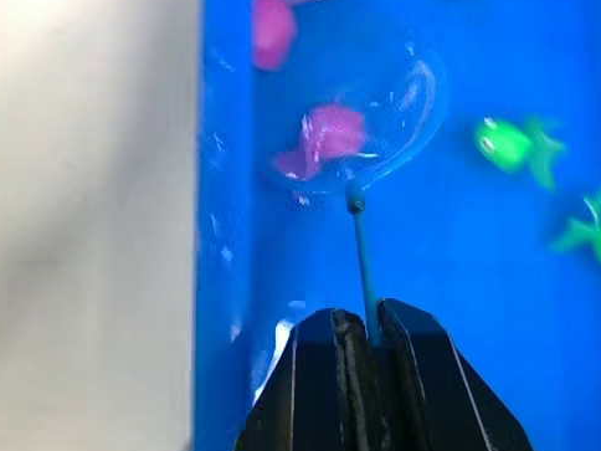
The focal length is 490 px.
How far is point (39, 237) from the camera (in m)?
0.154
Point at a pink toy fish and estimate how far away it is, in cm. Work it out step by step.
Pixel: (332, 131)
Opposite edges: (273, 164), (363, 116)
Size in pixels = √((363 − 273)² + (164 − 116)²) = 102 px
Real size ≈ 3.5 cm
Distance from the camera = focal length × real size ÷ size in pixels = 490 × 3.5 ÷ 102 = 16.8 cm
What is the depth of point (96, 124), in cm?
16.2
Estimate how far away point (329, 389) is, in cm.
6.5
